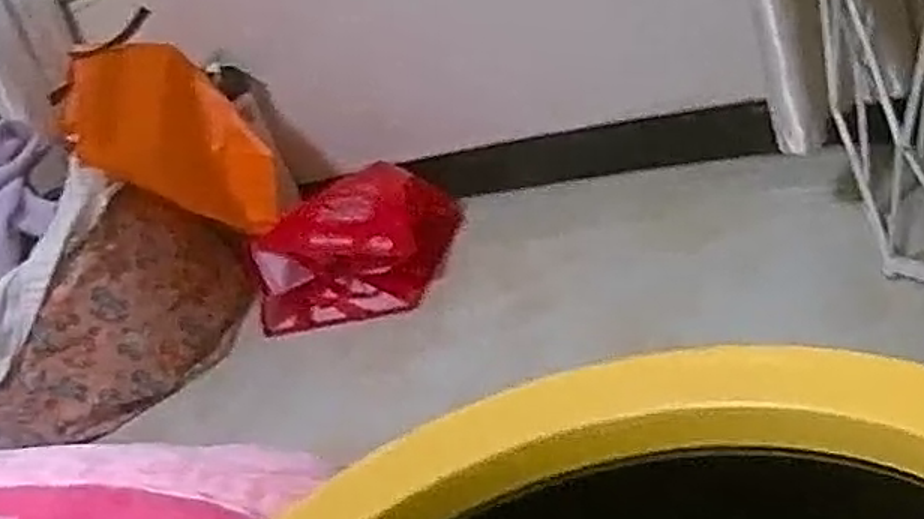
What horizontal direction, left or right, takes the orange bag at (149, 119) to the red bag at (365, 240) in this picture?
Right.
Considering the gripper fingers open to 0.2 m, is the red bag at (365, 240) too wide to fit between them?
Yep.
